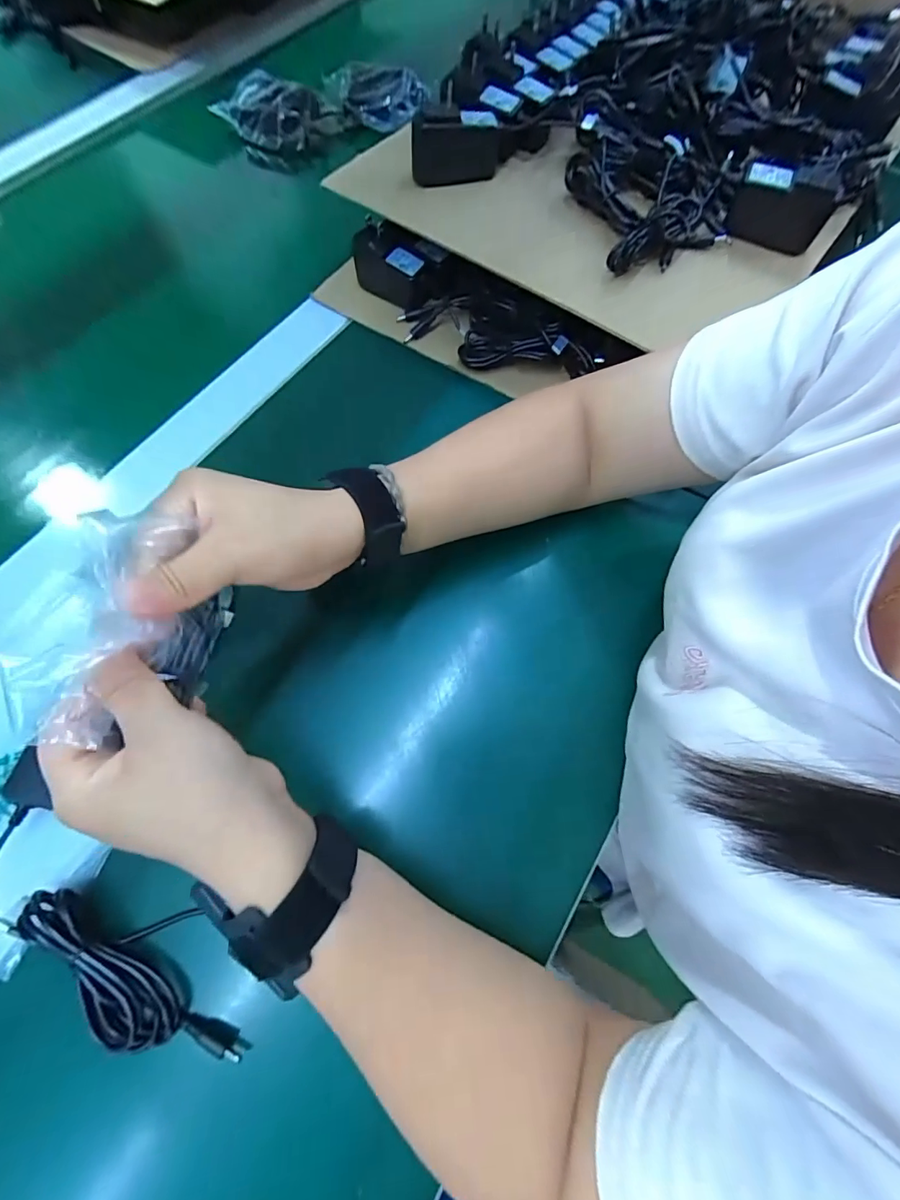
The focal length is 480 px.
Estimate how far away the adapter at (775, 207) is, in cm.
38.0
